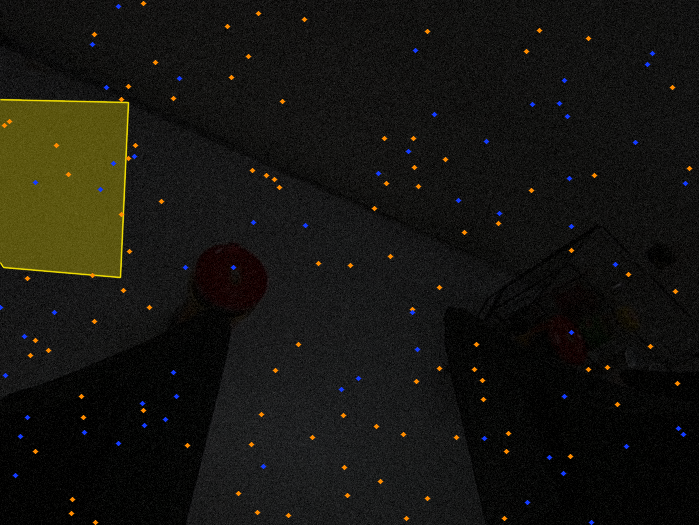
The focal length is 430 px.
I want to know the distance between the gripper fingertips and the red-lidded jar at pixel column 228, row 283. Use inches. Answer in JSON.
{"result_in": 9.6}

